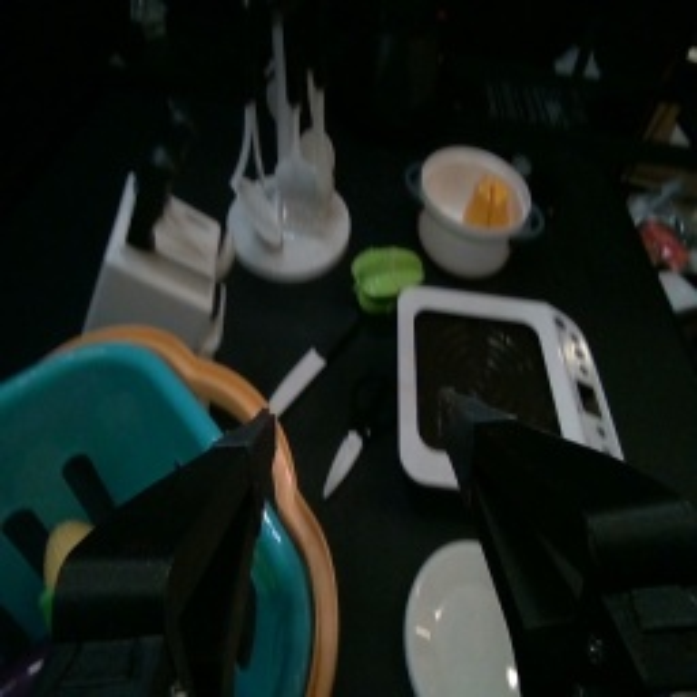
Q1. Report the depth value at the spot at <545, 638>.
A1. It's about 10.0 cm away.

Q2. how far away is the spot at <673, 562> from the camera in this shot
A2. Roughly 7.3 cm.

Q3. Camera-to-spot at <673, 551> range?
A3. Approximately 7.3 cm.

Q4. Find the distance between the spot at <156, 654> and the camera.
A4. About 6.6 cm from the camera.

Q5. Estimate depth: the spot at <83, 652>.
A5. 6.6 cm.

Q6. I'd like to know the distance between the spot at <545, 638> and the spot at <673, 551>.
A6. Around 3.9 cm, point to point.

